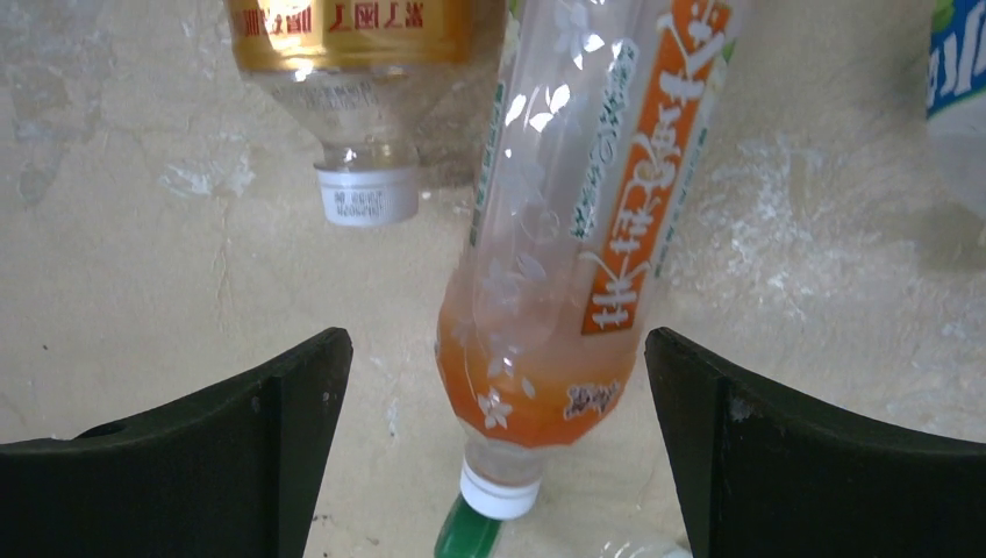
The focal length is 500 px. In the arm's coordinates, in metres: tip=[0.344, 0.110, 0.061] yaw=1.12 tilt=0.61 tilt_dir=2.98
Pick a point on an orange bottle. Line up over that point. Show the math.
Orange bottle: at (581, 209)
Where the gripper would land: (497, 339)
Gap right in the picture ~ 0.023 m
Gap up in the picture ~ 0.041 m
Picture right, in the arm's axes = (cos(yaw), sin(yaw)) = (cos(1.12), sin(1.12)) = (0.436, 0.900)
Picture up, in the arm's axes = (-sin(yaw), cos(yaw)) = (-0.900, 0.436)
Move = gap right * picture right + gap up * picture up = 0.023 * (0.436, 0.900) + 0.041 * (-0.900, 0.436) = (-0.027, 0.039) m
Goal = tip + move = (0.344, 0.110) + (-0.027, 0.039) = (0.317, 0.149) m
Length of the move = sqrt((-0.027)**2 + 0.039**2) = 0.047 m
Lined up before the move (within 0.02 m)? 0.047 >= 0.02, so no
